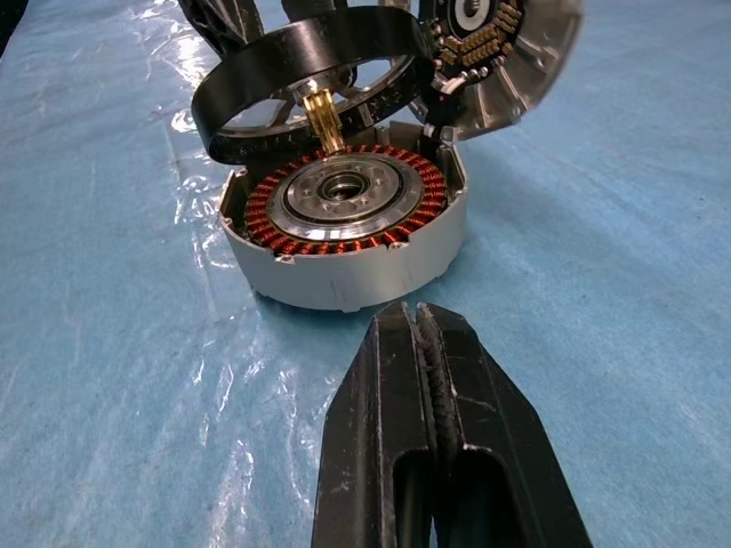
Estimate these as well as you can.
range the motor housing located at x=343, y=233 to pixel x=123, y=407:
9.9 centimeters
the motor housing located at x=343, y=233 depth:
15.5 centimeters
depth order pixel x=649, y=399 vs pixel x=66, y=325 - farther:
Pixel x=66, y=325
depth at pixel x=364, y=167:
17.9 centimeters
depth reading for pixel x=246, y=243:
15.5 centimeters
pixel x=416, y=47 z distance from camera:
13.1 centimeters
3D dist pixel x=246, y=243 to pixel x=530, y=373:
10.6 centimeters
pixel x=364, y=167 / pixel x=416, y=47 distance:
5.6 centimeters
